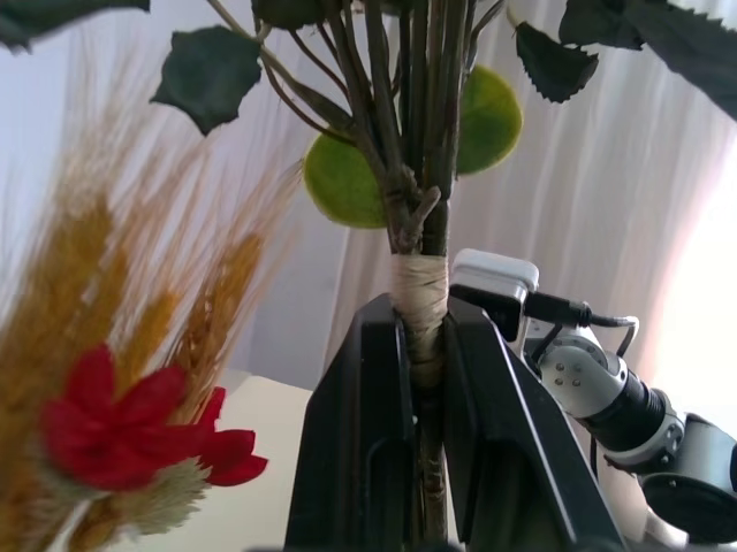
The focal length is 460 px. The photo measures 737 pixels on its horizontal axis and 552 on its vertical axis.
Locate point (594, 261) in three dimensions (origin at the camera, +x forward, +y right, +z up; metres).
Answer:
(0.860, 0.429, 0.031)

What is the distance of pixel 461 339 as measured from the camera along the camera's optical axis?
7.5cm

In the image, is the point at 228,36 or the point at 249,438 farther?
the point at 249,438

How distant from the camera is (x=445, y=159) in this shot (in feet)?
0.26

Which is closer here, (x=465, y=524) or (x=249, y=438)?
(x=465, y=524)

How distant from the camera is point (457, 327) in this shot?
78 mm

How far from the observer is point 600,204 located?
33.31 inches

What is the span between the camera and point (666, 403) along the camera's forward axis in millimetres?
322

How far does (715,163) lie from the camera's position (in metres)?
0.82

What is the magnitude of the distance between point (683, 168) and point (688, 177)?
19 millimetres

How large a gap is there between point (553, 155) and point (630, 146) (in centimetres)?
14.0

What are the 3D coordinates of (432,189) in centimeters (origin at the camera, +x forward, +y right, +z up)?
(7.7, 1.1, 1.5)

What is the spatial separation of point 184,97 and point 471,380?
80 millimetres

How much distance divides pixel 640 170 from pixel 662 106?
0.12 m

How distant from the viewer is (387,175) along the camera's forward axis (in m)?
0.08

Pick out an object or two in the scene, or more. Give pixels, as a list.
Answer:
- wheat ears (127,332)

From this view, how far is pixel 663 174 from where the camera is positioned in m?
0.83

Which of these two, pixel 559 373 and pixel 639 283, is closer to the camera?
pixel 559 373
